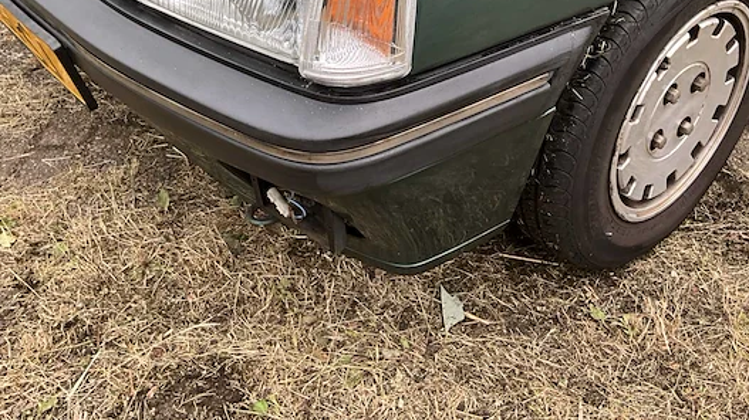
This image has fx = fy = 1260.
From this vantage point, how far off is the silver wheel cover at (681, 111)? 191.6 centimeters
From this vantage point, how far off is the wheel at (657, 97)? 184.0 centimeters
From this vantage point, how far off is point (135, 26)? 156.8 centimeters
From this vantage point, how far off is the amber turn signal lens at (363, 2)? 144.3 centimeters
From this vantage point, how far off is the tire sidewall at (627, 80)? 172.1 centimeters
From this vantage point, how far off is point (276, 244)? 203.8 centimeters
